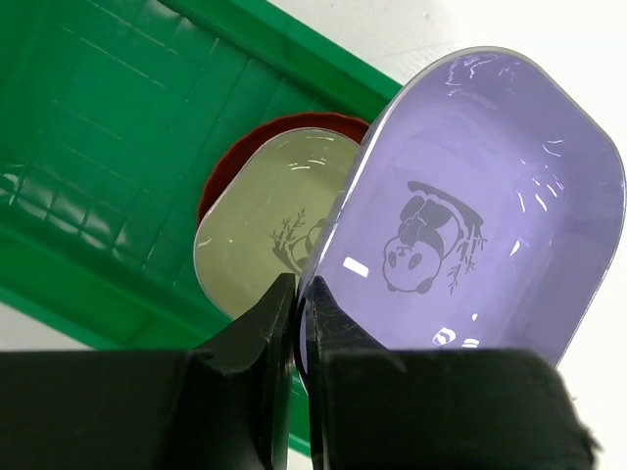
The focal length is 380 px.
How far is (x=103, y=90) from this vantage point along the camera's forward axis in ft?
0.925

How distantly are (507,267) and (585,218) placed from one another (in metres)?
0.038

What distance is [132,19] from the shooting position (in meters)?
0.273

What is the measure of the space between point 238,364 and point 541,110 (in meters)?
0.151

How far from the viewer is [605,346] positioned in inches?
12.72

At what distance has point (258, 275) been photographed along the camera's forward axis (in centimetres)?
28.3

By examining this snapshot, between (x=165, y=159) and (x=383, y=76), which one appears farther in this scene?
(x=165, y=159)

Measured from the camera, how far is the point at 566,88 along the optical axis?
287 mm

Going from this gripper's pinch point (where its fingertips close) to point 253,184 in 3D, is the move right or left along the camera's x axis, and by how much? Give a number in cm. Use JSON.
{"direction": "left", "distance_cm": 3.7}

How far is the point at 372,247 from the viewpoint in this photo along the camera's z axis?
154mm

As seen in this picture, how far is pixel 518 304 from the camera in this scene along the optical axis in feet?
0.584

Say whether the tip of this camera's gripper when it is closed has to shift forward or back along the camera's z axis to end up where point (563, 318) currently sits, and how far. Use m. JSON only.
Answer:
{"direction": "forward", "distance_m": 0.020}

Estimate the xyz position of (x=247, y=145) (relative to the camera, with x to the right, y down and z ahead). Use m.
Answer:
(-0.049, -0.068, 0.272)

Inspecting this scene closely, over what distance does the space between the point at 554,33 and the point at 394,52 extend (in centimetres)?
11.9

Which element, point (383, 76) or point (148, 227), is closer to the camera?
point (383, 76)

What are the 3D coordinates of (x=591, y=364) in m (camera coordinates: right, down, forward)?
(0.237, 0.107, 0.326)

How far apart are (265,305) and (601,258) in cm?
14.7

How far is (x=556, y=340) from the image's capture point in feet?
0.561

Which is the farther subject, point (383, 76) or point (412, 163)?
point (383, 76)

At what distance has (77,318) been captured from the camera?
0.257 m

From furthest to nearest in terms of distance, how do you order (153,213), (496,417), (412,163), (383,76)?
1. (153,213)
2. (383,76)
3. (412,163)
4. (496,417)

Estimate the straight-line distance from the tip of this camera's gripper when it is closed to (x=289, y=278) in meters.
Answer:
0.013

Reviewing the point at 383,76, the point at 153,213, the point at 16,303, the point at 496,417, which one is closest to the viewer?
the point at 496,417

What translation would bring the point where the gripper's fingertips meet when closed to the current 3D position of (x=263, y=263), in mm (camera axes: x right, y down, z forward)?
(-34, 1, 135)

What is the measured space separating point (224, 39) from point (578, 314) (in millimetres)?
276

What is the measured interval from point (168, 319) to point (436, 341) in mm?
223

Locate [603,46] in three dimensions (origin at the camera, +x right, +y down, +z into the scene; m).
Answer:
(0.213, -0.144, 0.282)
